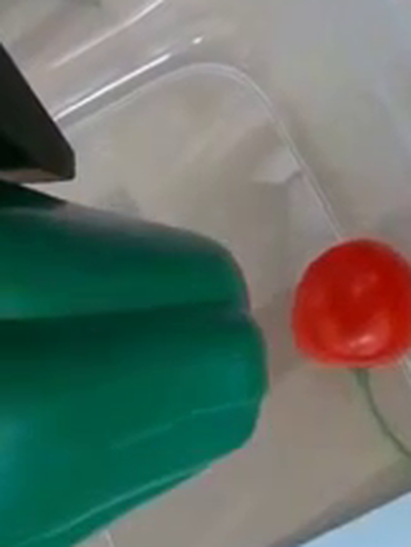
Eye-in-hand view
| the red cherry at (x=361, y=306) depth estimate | 157 mm |
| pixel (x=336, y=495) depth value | 180 mm |
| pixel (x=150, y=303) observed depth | 91 mm |
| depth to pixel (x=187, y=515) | 186 mm |
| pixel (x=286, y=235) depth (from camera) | 187 mm |
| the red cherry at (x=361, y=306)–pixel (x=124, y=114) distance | 78 mm |
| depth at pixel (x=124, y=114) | 198 mm |
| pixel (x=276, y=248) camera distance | 188 mm |
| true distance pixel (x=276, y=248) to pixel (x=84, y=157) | 52 mm |
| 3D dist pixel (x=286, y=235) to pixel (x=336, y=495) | 59 mm |
